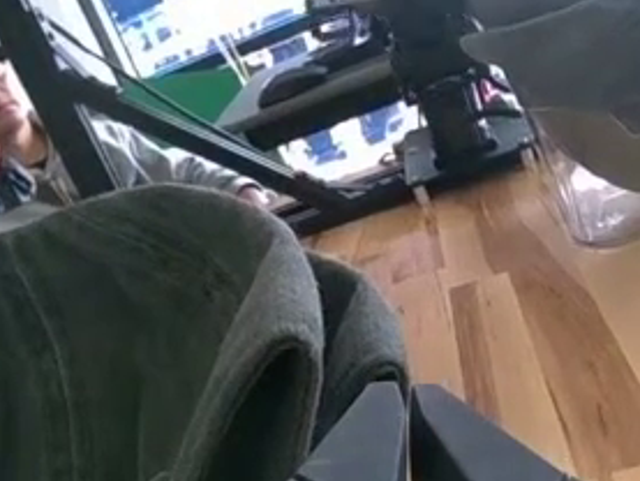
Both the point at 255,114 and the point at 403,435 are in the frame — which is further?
the point at 255,114

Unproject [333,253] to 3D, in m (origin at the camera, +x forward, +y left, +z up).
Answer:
(0.681, -0.013, -0.012)

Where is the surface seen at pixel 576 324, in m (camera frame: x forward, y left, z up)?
(0.423, -0.148, -0.049)

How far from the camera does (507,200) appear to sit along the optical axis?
2.084 feet

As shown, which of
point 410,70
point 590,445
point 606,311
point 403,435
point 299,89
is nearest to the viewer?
point 403,435

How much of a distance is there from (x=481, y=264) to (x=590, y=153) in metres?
0.108

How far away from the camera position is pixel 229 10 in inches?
136.41

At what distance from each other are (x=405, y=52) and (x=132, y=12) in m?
3.121

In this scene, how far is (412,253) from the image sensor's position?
608 millimetres

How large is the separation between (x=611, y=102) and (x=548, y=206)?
0.472 feet

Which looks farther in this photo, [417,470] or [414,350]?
[414,350]

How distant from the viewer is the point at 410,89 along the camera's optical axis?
2.372ft

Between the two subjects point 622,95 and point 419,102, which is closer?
point 622,95

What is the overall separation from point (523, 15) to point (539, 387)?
0.218 m

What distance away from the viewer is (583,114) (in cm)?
46.9

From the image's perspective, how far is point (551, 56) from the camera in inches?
17.48

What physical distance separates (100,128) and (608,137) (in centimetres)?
52.5

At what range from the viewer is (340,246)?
2.253 ft

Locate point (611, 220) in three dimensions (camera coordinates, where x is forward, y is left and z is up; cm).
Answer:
(51.7, -20.4, 1.3)

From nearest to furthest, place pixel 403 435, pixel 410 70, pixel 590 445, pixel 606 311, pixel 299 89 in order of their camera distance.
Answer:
pixel 403 435 < pixel 590 445 < pixel 606 311 < pixel 410 70 < pixel 299 89

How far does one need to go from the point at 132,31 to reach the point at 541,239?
3350mm

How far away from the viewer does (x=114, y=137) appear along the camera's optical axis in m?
0.814

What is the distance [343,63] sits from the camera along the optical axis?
1341mm
